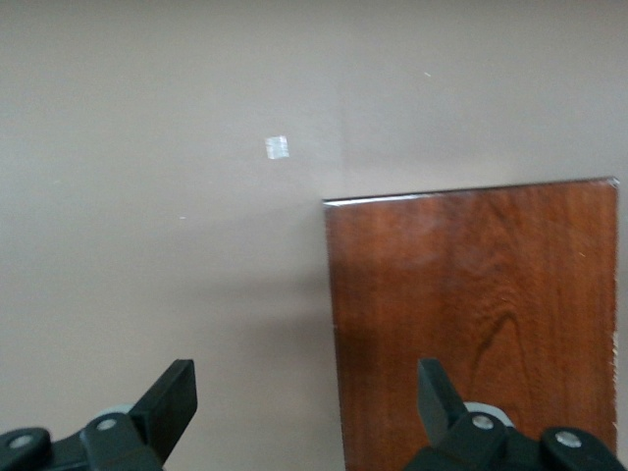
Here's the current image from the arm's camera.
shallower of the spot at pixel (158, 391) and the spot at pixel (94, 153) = spot at pixel (158, 391)
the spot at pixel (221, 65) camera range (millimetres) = 517
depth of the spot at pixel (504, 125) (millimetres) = 526
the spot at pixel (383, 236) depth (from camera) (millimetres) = 330
